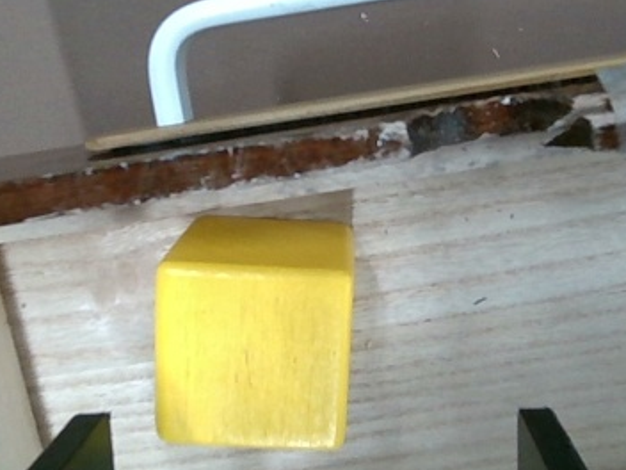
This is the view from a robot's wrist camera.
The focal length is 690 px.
Query: I need the width of the yellow block @ column 253, row 292.
[1] 9.2 centimetres [2] 4.4 centimetres
Result: 2
